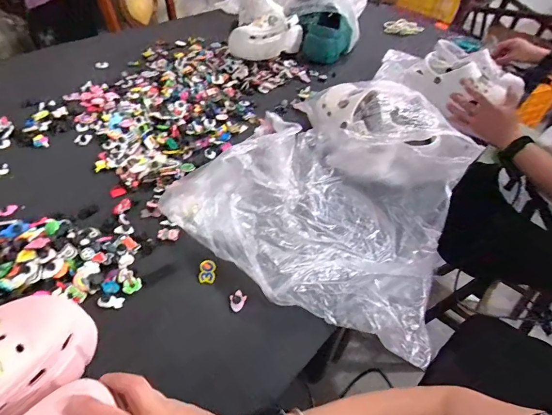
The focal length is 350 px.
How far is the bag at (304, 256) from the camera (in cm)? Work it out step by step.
Endpoints: (167, 188), (427, 304)
Physical span ≈ 41.4 cm
Span in pixels = √((427 - 167)² + (304 - 188)²) = 285 px
Distance = focal length · physical span / span in pixels = 350 · 41.4 / 285 = 50.8 cm
